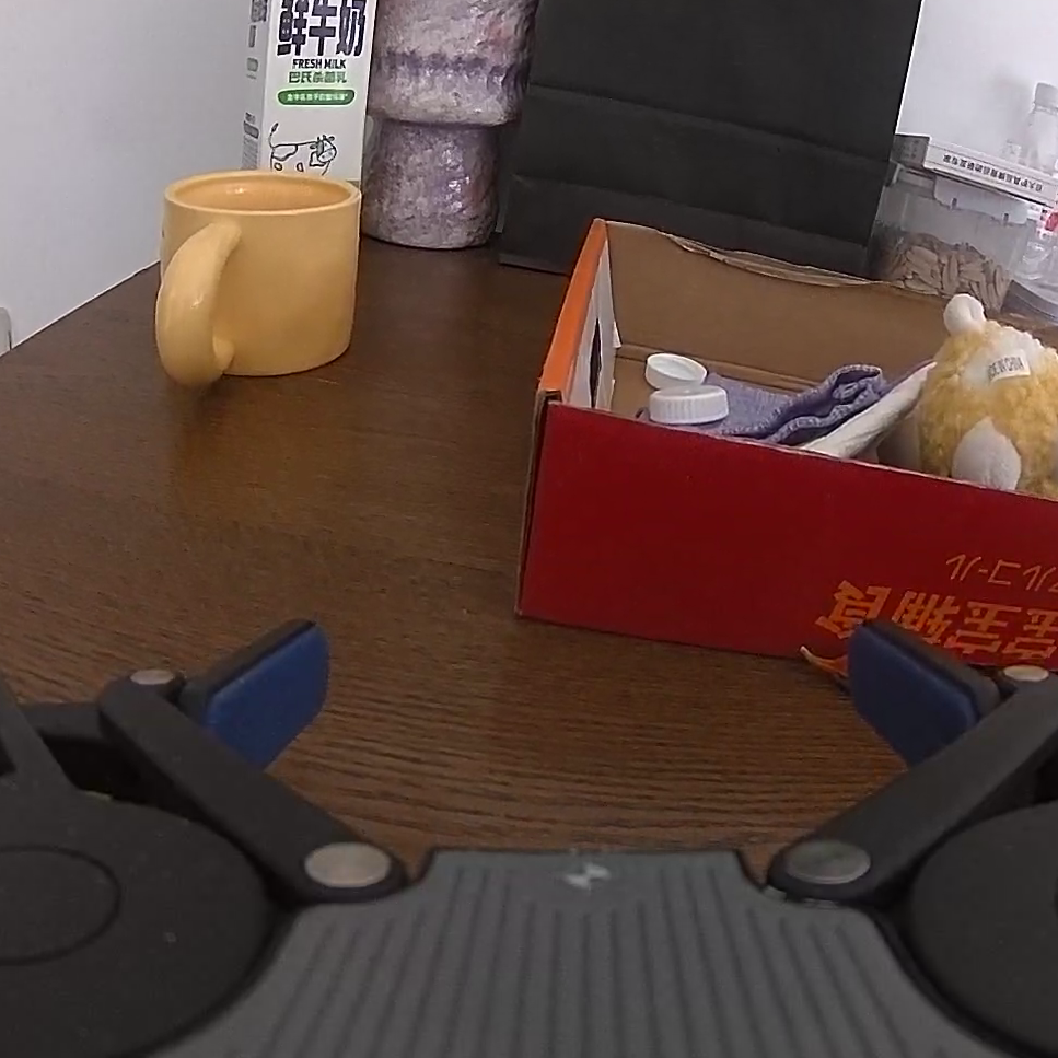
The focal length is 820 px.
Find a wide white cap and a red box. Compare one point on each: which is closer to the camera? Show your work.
Wide white cap: pixel (694, 398), depth ≈ 29.8 cm
Red box: pixel (682, 536), depth ≈ 21.2 cm
Comparison: 21.2 < 29.8
Closer: red box
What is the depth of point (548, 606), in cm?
22.9
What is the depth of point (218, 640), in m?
0.20
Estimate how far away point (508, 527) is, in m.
0.28
